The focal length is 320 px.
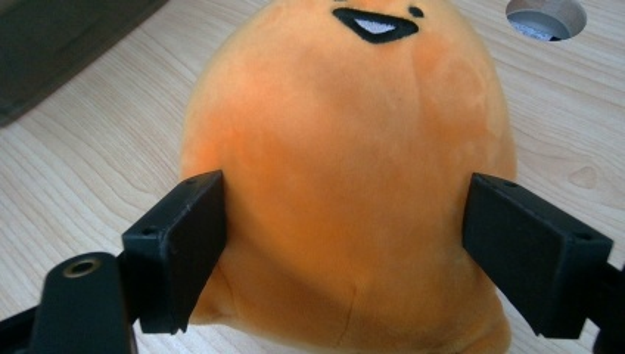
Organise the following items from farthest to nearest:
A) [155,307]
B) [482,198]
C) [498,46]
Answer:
[498,46] → [482,198] → [155,307]

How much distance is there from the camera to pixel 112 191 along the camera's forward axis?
0.198 m

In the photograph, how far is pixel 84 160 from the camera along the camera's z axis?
0.686 ft

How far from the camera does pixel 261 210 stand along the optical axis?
0.301 ft

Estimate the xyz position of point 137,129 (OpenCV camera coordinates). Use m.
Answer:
(-0.117, -0.032, 0.215)

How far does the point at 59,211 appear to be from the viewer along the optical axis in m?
0.195

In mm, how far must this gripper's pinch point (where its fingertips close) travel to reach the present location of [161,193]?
128

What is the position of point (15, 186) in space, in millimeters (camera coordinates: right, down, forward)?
(-192, 6, 206)

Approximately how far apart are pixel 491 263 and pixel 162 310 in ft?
0.262

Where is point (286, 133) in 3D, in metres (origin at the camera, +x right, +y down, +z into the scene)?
(-0.007, -0.012, 0.091)

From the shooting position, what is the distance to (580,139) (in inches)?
7.11

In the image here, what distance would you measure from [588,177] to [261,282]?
184mm

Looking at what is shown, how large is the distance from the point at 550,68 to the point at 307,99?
0.194 meters

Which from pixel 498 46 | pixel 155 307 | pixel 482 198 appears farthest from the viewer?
pixel 498 46

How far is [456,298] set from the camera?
3.64 inches

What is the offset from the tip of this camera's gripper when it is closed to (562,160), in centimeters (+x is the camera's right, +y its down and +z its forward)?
(13.0, -1.6, 6.4)

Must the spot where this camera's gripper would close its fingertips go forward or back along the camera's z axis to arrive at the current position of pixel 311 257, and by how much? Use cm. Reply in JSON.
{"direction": "back", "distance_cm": 2.3}

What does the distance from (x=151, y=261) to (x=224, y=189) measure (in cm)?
3.5

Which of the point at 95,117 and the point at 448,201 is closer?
the point at 448,201

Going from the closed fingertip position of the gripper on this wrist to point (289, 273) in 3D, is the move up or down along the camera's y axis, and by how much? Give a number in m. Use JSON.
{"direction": "down", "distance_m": 0.021}

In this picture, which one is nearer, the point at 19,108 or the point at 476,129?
the point at 476,129

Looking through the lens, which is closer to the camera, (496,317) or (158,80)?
(496,317)

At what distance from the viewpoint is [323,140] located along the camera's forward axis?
0.295 feet

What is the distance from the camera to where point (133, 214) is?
0.189m

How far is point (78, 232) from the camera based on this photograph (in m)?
0.188

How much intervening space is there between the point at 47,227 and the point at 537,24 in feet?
1.147
